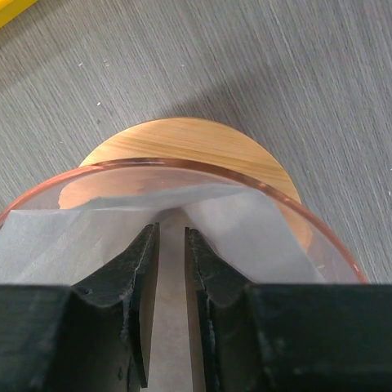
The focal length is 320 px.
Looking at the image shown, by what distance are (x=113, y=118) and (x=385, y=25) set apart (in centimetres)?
22.5

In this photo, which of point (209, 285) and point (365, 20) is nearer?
point (209, 285)

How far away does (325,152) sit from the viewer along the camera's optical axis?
28.1 centimetres

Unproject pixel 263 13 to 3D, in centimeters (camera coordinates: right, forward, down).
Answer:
(5.2, 24.8, -14.1)

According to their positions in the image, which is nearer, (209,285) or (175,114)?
(209,285)

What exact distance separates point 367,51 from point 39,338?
29.8 cm

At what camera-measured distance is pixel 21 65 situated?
0.260 metres

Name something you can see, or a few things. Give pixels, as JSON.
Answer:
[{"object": "white paper coffee filter", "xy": [256, 236]}]

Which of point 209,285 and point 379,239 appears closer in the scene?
point 209,285

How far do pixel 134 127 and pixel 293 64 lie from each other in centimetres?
17.7

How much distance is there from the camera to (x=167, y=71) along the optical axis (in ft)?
0.857

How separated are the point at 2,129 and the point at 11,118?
0.045 ft

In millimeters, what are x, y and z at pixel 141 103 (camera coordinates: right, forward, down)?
(-46, 269, -79)

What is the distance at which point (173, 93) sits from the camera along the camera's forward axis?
267 mm

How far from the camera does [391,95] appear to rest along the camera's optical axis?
26.6cm

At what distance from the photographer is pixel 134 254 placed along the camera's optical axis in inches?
4.12

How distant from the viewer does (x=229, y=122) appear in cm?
27.4

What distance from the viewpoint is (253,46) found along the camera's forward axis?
25.5cm
